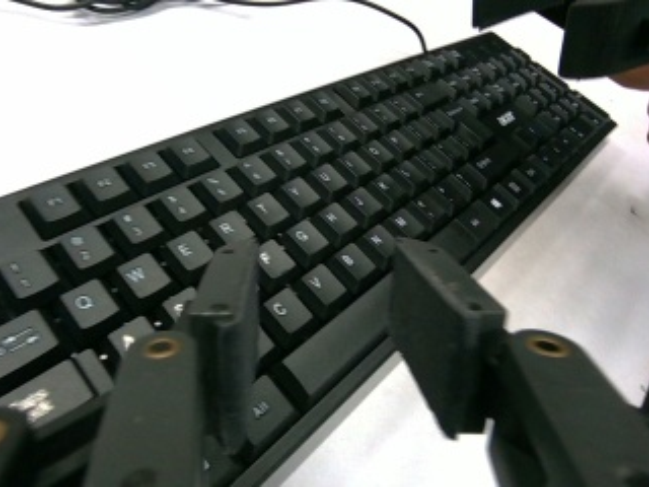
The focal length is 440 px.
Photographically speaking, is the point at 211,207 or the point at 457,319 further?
the point at 211,207

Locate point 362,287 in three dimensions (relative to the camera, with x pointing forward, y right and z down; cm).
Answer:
(17.7, 1.4, 1.7)

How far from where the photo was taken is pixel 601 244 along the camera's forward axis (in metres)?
0.280

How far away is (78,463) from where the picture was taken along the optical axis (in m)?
0.059

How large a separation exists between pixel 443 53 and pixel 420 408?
250 mm

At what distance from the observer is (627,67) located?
15.3 centimetres

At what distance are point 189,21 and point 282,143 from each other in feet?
0.472

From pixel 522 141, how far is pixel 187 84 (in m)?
0.208

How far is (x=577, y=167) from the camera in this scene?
0.321 metres

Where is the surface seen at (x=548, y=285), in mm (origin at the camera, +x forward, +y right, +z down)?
(241, 117, 22)

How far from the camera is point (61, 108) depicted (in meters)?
0.203

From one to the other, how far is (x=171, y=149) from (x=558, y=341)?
6.15 inches

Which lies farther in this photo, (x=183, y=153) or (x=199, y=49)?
(x=199, y=49)

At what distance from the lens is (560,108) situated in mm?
333

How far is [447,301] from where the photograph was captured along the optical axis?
79mm

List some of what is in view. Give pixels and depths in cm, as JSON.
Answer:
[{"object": "keys", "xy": [286, 191], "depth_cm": 18.6}]

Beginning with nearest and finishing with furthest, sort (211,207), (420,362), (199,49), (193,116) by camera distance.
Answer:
(420,362)
(211,207)
(193,116)
(199,49)

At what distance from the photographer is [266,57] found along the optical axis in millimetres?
286
